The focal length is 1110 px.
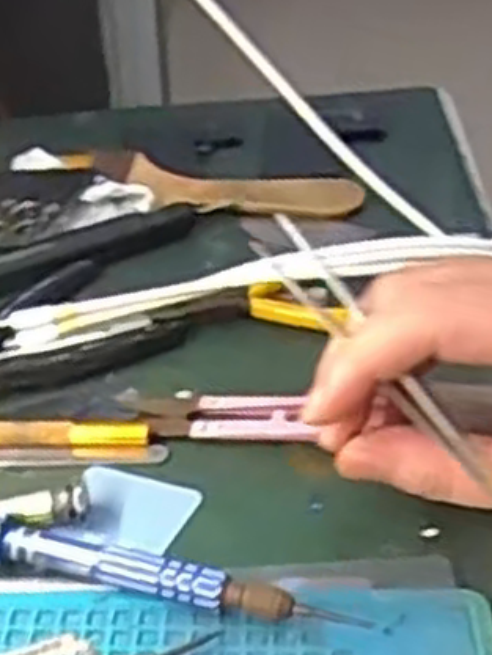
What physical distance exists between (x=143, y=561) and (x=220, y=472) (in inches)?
2.52

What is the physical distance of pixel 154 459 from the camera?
15.20 inches

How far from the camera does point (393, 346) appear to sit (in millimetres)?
310

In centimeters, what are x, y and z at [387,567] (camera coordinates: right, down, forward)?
(4.2, 7.2, 33.5)

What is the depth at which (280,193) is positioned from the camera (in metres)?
0.526

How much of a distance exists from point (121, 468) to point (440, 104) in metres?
0.319

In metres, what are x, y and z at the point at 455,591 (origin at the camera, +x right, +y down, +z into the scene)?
(0.061, 0.077, 0.327)

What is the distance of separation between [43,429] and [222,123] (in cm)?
25.9

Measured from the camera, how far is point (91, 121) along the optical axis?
2.057 feet

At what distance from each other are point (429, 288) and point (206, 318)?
150mm

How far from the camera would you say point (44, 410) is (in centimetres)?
41.7

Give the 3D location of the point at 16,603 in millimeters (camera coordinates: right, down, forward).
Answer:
(-70, 84, 328)

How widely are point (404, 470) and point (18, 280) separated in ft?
0.709

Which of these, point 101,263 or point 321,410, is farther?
point 101,263

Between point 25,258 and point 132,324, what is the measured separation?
0.231 ft

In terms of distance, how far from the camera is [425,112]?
60.6 centimetres

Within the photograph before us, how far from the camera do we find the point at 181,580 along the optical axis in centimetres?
31.9

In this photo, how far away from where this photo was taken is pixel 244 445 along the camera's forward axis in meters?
0.388

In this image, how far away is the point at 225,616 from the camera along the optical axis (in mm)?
318
